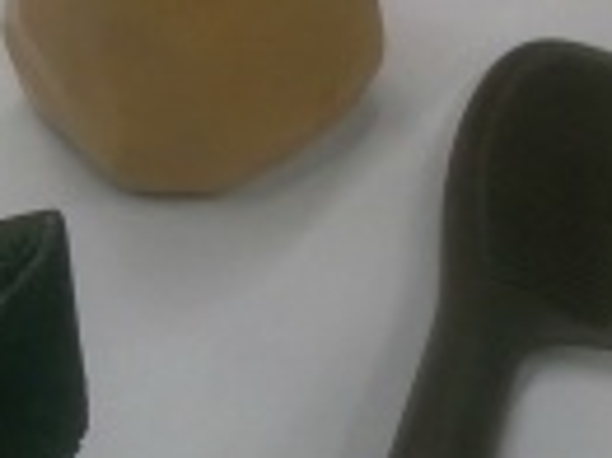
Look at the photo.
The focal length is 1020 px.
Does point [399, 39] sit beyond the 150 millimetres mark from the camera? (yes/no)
yes
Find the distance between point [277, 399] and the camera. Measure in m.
Maybe 0.200 metres.
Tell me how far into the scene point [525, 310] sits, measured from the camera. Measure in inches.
Around 8.1 inches.
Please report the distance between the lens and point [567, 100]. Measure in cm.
The depth is 26.0 centimetres.
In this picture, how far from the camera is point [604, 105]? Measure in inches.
Maybe 10.3 inches.
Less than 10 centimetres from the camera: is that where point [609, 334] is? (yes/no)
no
